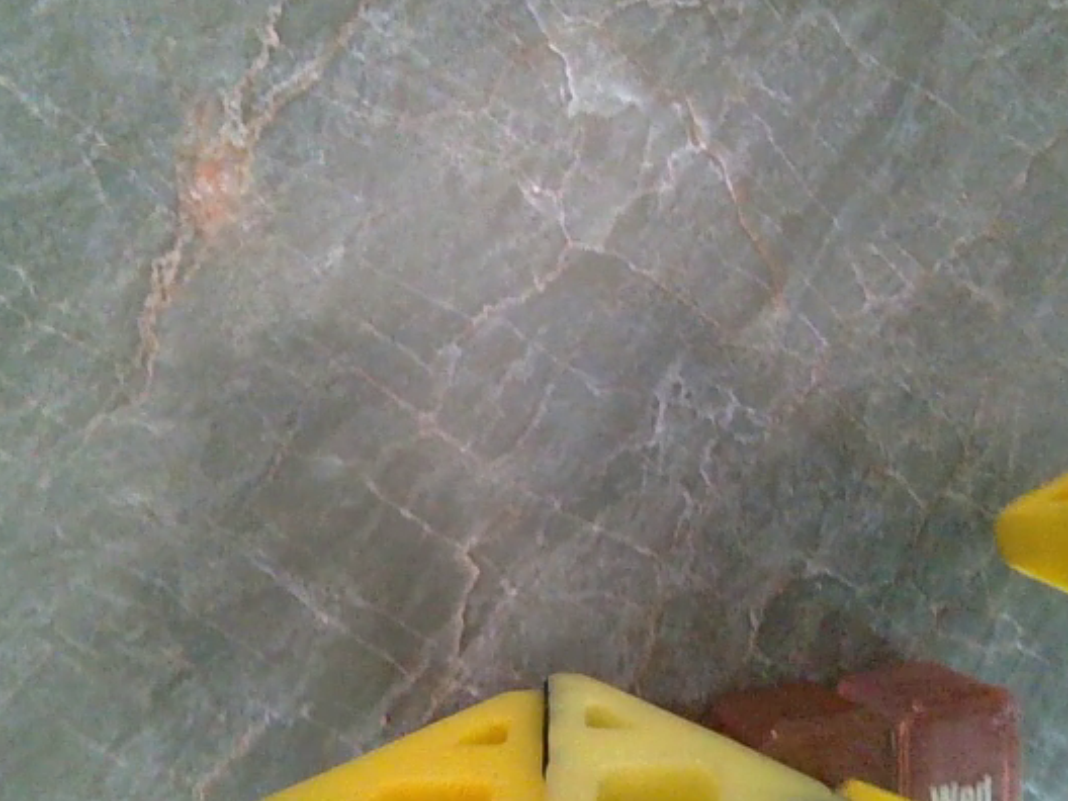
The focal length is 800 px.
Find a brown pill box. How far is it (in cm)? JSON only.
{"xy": [917, 729], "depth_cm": 14.0}
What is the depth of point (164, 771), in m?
0.126
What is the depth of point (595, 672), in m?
0.147
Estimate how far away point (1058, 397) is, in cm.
17.6
